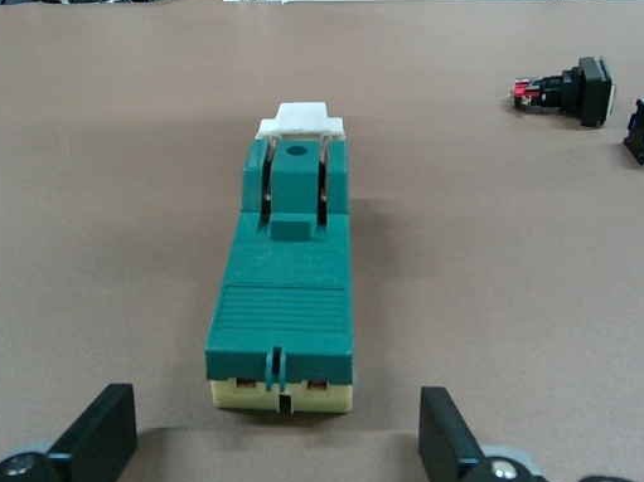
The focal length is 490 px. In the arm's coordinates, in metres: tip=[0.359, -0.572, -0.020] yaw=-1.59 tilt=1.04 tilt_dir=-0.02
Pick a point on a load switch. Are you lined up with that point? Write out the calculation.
Load switch: at (282, 271)
Going straight down, the gripper lands at: (277, 416)
Gap right in the image ≈ 0.002 m
Gap up in the image ≈ 0.029 m
Image right, in the arm's axes = (cos(yaw), sin(yaw)) = (cos(-1.59), sin(-1.59)) = (-0.019, -1.000)
Image up, in the arm's axes = (-sin(yaw), cos(yaw)) = (1.000, -0.019)
Move = gap right × image right + gap up × image up = 0.002 × (-0.019, -1.000) + 0.029 × (1.000, -0.019) = (0.029, -0.003) m
Target = tip + move = (0.359, -0.572) + (0.029, -0.003) = (0.388, -0.575) m
Length of the move = √(0.029² + (-0.003)²) = 0.029 m
Lined up (within 0.02 m)? 0.029 ≥ 0.02, so no
